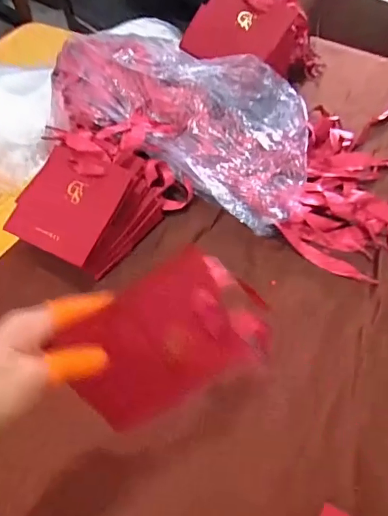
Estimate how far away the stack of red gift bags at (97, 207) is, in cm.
57.2
